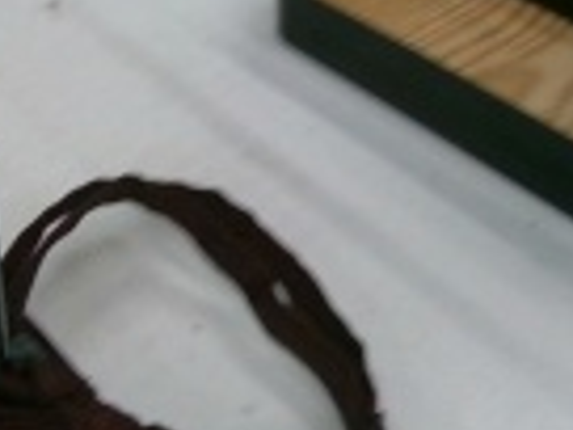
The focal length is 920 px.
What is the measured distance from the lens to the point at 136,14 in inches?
15.35

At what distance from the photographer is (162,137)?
330mm

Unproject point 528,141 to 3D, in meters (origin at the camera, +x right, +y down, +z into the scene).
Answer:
(0.081, -0.025, 0.307)

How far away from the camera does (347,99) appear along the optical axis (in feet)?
1.158

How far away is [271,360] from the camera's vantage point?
0.263m

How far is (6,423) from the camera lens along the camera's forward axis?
228 millimetres

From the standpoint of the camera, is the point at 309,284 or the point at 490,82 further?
the point at 490,82

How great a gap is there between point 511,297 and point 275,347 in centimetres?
7.5

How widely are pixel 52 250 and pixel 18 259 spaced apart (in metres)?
0.018

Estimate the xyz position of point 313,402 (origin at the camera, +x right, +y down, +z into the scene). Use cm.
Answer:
(0.7, 5.0, 25.2)

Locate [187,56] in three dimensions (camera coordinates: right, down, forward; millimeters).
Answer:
(-40, -64, 368)

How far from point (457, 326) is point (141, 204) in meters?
0.108

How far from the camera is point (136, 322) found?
27.0 centimetres

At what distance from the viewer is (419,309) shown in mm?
278

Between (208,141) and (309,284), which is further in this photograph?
(208,141)

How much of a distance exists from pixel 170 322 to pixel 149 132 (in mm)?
88

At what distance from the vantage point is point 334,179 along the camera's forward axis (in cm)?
31.9

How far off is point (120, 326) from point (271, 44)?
15.6 centimetres

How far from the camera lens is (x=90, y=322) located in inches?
10.61

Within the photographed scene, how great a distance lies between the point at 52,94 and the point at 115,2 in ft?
0.235
